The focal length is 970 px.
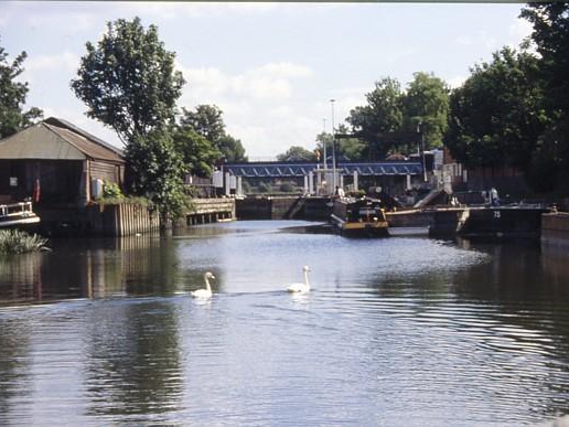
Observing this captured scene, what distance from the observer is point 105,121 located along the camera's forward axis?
79.6 meters

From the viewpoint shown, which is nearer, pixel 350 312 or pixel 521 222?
pixel 350 312

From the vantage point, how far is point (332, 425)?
43.7 ft

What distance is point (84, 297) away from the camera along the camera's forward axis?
2855 cm

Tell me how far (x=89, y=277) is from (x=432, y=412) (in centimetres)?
2323

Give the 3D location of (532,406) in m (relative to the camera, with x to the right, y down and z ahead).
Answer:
(3.59, 2.80, 14.08)

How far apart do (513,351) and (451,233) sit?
4477 centimetres

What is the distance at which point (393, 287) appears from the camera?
1203 inches

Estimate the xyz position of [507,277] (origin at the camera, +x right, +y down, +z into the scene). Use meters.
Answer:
(7.69, 2.20, 33.43)

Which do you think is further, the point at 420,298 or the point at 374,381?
the point at 420,298

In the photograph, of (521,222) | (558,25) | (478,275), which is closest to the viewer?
(478,275)

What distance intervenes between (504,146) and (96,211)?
31311 millimetres

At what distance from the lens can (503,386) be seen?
15455 millimetres

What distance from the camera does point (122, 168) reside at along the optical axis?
73733 millimetres

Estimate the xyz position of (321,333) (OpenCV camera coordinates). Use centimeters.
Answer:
(80, 260, 2108)

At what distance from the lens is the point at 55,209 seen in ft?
209

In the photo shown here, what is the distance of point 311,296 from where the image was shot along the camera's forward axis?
91.9ft

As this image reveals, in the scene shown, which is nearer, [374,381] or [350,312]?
[374,381]

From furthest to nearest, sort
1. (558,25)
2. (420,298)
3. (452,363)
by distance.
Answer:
1. (558,25)
2. (420,298)
3. (452,363)

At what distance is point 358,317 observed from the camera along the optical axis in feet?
77.1

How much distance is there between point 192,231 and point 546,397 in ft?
198

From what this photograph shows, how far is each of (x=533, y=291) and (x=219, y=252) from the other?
22.7m

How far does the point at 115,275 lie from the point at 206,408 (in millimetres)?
22099
